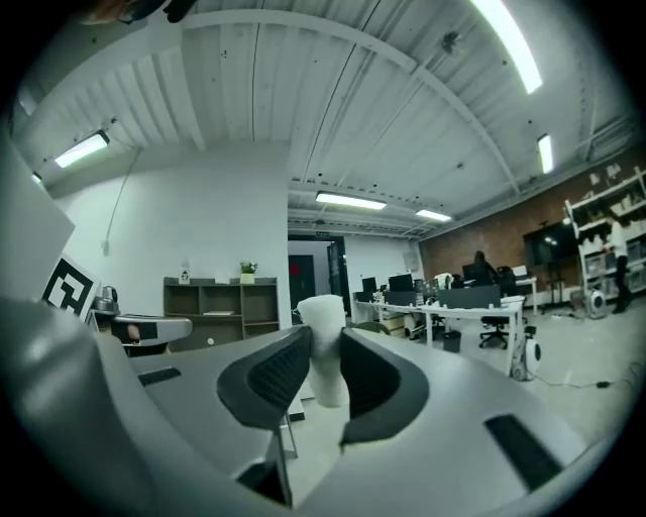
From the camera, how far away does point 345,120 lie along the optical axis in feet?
4.140

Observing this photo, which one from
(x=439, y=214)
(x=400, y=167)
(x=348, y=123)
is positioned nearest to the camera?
(x=348, y=123)

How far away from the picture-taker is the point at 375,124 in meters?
1.293

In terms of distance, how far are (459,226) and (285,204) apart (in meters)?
4.439

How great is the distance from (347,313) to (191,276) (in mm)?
3423

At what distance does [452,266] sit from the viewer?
3.537 metres

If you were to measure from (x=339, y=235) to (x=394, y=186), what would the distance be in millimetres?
1976

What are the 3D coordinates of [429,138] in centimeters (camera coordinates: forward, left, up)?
(137.6, -127.6, 143.3)

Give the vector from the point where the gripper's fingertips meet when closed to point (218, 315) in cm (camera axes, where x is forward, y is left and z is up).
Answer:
(74.4, 69.1, -33.8)

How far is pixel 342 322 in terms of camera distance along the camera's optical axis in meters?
0.110

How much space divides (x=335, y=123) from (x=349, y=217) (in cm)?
201.7

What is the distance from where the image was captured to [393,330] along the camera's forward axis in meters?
2.557

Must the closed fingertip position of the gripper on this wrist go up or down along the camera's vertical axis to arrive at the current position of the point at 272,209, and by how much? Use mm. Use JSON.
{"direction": "up", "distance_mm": 458}

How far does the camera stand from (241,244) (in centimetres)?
112.3

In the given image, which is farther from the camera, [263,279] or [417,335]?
[417,335]

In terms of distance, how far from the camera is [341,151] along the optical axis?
1.687 m

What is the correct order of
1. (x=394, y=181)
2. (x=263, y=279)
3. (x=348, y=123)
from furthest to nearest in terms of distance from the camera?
(x=394, y=181)
(x=348, y=123)
(x=263, y=279)

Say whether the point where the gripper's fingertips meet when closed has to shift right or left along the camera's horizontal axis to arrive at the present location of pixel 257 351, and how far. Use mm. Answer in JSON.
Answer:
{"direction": "left", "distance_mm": 28}

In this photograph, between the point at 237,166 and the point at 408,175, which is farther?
the point at 408,175

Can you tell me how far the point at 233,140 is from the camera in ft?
4.262

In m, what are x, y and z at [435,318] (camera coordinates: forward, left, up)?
(2.258, -1.960, -1.108)

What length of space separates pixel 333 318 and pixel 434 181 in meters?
3.115

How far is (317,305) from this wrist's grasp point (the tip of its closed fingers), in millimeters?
17

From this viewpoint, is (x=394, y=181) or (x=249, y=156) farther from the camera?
(x=394, y=181)

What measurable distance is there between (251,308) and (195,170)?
1.429 m

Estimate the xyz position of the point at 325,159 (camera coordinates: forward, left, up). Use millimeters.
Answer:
(1788, -8, 1257)

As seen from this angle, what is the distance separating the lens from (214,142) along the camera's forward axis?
1.227 m
